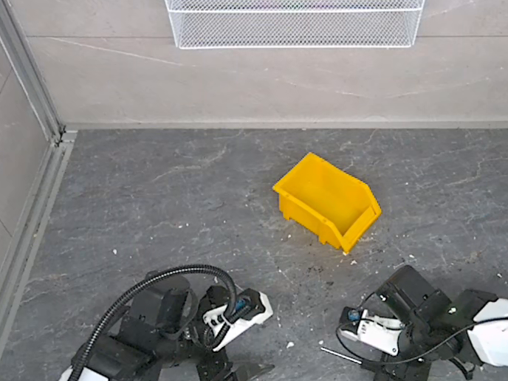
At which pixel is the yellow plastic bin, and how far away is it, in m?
(317, 195), 1.093 m
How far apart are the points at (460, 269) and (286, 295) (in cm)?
32.7
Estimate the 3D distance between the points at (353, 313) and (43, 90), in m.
0.84
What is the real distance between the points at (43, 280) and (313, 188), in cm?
53.9
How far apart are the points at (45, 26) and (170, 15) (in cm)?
33.0
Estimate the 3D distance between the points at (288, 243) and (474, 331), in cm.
47.9
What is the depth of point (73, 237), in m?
1.05
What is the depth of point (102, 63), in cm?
113.9
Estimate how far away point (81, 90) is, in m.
1.20
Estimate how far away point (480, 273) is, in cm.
100.1
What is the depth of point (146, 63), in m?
1.14
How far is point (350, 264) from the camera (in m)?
1.01
